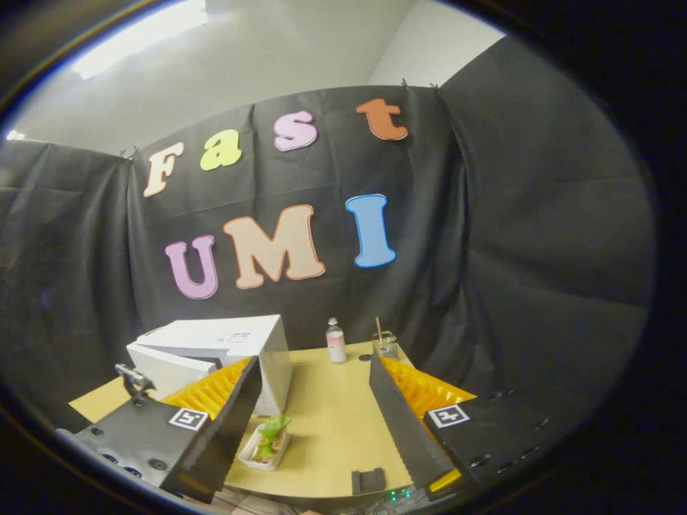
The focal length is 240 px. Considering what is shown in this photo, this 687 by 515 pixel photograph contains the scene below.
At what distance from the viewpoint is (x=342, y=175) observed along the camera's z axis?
86.1cm

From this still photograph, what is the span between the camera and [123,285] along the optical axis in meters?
0.78

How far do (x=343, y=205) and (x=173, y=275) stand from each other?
858 millimetres

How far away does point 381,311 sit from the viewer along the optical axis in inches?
35.31

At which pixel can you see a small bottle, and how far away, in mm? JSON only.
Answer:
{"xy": [335, 342], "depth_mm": 768}

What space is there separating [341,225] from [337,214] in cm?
5.3

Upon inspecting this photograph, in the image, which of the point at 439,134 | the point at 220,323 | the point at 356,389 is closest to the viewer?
the point at 356,389

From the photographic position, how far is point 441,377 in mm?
880

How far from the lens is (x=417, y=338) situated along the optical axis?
36.11 inches

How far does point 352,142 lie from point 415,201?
1.233 ft

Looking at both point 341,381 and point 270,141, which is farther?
point 270,141

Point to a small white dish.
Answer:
(263, 447)

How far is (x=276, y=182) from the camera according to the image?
33.96 inches

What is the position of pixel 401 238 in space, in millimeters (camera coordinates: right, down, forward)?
(227, -84, 882)

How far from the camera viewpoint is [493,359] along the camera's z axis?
0.68 meters

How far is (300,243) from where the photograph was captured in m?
0.87

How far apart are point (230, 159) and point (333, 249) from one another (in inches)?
25.63

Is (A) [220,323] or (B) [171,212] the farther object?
(B) [171,212]

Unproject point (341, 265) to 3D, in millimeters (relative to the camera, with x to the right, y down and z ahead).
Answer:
(-6, 36, 886)
